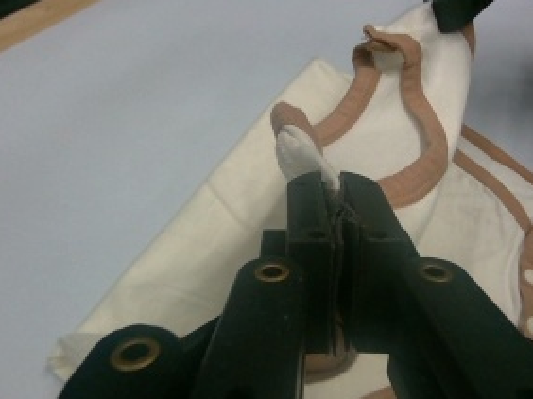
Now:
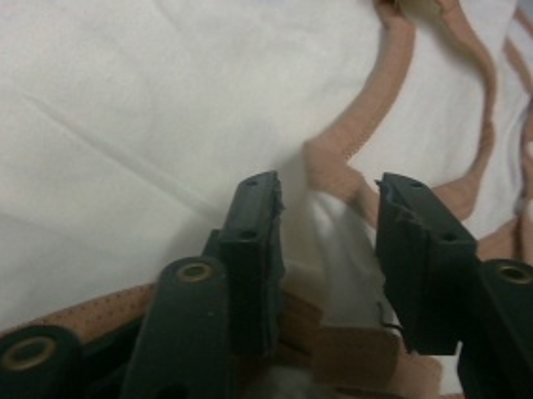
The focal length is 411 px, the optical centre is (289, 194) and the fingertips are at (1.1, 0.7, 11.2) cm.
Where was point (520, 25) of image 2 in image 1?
[513, 170]
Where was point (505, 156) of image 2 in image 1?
[507, 284]
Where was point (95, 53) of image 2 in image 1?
[199, 254]
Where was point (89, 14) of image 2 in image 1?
[196, 234]
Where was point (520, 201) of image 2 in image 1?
[520, 320]
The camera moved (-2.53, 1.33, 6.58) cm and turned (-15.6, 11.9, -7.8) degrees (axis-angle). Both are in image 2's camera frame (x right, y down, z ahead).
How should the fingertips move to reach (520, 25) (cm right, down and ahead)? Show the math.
Match in image 1: (513, 170)
Lens distortion: small
Without the rotation = (513, 170) rotated by (15.6, -11.9, 7.8) degrees = (427, 85)
Disparity in x = 427 − 520 = -93 px
Pixels from centre = 427 − 289 = 138 px
Depth = (focal length × move right − pixels from centre × move ahead) ÷ disparity = (411 × (-2.53) − 138 × 6.58) ÷ (-93) = (-1039.83 − 908.04) ÷ (-93) = -1947.87 ÷ (-93) = 20.9 cm
Right of the camera ≈ 11.9 cm
Down from the camera ≈ -8.7 cm
From the fingertips = (right, down, depth) − fingertips = (11.9, -8.7, 20.9) − (1.1, 0.7, 11.2) = (10.8, -9.4, 9.7) cm
Would closing now pinch that exact spot? no
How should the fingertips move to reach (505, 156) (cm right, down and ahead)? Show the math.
Match in image 1: (507, 284)
Lens distortion: small
Without the rotation = (507, 284) rotated by (15.6, -11.9, 7.8) degrees = (398, 188)
Disparity in x = 398 − 505 = -107 px
Pixels from centre = 398 − 289 = 109 px
Depth = (focal length × move right − pixels from centre × move ahead) ÷ disparity = (411 × (-2.53) − 109 × 6.58) ÷ (-107) = (-1039.83 − 717.22) ÷ (-107) = -1757.05 ÷ (-107) = 16.4 cm
Right of the camera = (x − centre x) × depth ÷ focal length = (505 − 289) × 16.4 ÷ 411 = 8.6 cm
Down from the camera = (y − centre y) × depth ÷ focal length = (156 − 194) × 16.4 ÷ 411 = -1.5 cm
From the fingertips = (right, down, depth) − fingertips = (8.6, -1.5, 16.4) − (1.1, 0.7, 11.2) = (7.5, -2.2, 5.2) cm
Would closing now pinch that exact spot? no
